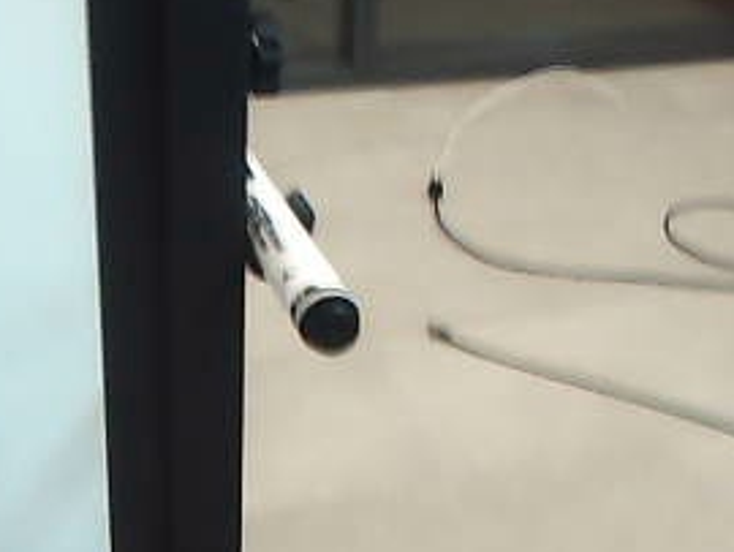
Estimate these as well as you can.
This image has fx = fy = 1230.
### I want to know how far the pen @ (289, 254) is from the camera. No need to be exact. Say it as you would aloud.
thirty-one centimetres

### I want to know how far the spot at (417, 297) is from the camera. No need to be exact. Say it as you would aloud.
one hundred ninety-four centimetres

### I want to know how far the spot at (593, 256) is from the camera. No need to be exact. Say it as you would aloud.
two hundred nine centimetres

